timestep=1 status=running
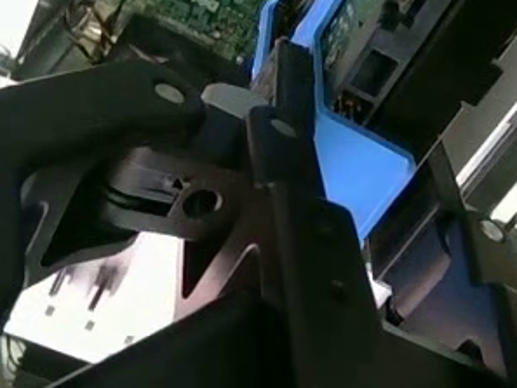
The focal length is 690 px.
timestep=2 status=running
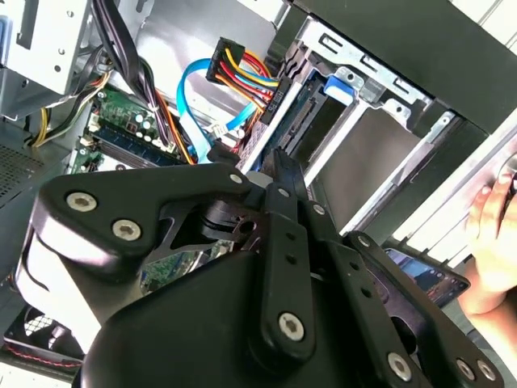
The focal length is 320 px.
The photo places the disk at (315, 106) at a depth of one hundred ninety millimetres.
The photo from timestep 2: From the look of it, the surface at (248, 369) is sixty millimetres from the camera.
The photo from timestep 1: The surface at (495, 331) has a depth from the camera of ninety-five millimetres.
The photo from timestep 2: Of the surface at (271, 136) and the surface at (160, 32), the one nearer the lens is the surface at (271, 136).
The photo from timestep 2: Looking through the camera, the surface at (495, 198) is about three hundred sixty-seven millimetres away.
